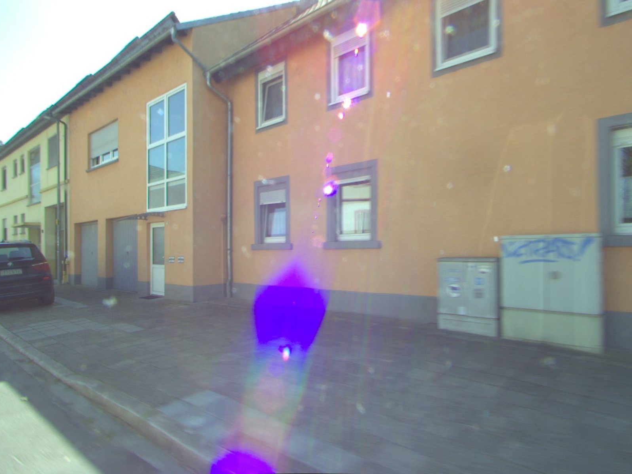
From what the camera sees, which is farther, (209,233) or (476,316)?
(209,233)

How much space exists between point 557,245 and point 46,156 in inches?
794

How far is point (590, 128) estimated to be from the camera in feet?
17.8

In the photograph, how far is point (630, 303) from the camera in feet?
16.7

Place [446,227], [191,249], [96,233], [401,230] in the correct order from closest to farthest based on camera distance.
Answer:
[446,227] < [401,230] < [191,249] < [96,233]

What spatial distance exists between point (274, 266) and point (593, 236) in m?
6.26

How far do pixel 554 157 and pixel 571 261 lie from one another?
1.51m

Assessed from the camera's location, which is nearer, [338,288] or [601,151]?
[601,151]

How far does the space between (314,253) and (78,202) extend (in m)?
11.3

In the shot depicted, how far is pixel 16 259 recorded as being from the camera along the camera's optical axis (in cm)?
875

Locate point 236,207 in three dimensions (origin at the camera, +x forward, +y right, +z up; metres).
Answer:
(10.29, -2.12, 0.76)

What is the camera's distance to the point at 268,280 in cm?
944

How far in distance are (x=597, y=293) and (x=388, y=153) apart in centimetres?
389

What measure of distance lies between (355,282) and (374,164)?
2.26 metres

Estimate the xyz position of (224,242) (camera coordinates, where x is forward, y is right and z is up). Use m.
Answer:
(10.31, -2.46, -0.14)

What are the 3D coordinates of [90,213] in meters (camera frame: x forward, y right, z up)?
(14.02, -8.30, 0.82)

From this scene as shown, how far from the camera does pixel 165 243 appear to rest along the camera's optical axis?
10445 mm

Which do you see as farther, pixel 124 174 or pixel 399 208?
pixel 124 174

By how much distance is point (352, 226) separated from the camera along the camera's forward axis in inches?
322

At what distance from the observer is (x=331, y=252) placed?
26.9ft

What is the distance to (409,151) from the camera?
709cm

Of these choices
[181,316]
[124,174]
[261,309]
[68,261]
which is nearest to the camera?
[181,316]

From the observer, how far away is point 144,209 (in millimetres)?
11259
